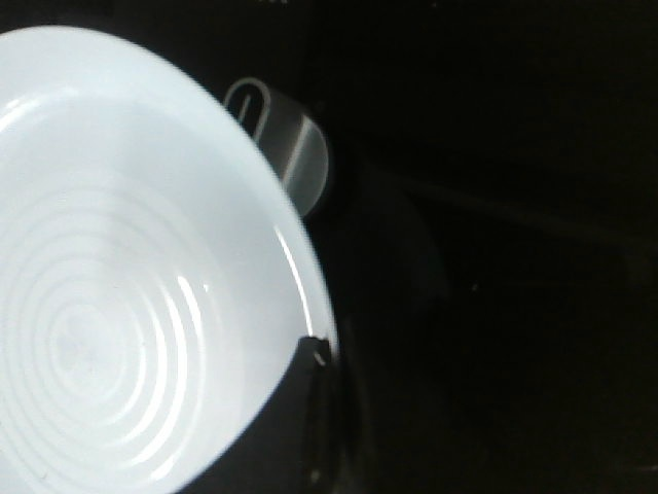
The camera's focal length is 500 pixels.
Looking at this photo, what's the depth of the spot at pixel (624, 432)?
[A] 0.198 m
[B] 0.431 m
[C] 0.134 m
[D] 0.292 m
[C]
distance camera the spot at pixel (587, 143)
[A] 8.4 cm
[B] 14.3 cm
[B]
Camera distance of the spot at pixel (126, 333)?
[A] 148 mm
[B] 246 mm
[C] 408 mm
[A]
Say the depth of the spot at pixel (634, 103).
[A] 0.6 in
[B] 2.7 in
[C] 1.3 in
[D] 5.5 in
[D]
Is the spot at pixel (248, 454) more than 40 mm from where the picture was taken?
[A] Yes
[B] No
[A]
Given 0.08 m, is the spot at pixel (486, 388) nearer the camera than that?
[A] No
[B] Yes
[A]
